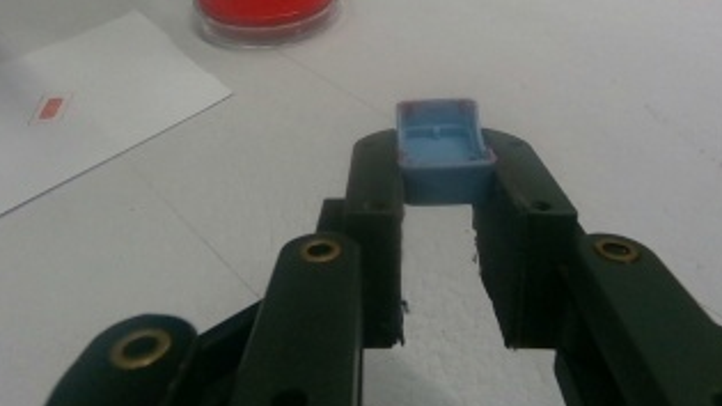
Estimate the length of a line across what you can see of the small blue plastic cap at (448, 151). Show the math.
Real size ≈ 1.7 cm
Opposite edges: (399, 151), (489, 151)
Apparent size = 489 − 399 = 90 px
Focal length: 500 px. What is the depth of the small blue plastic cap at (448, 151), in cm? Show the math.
Depth = focal length × real size / apparent size = 500 × 1.7 / 90 = 9.4 cm
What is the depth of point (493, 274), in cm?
8.6
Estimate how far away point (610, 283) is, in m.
0.063
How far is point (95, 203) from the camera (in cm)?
18.3
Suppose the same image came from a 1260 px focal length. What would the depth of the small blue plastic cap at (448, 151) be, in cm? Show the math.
Depth = focal length × real size / apparent size = 1260 × 1.7 / 90 = 23.8 cm
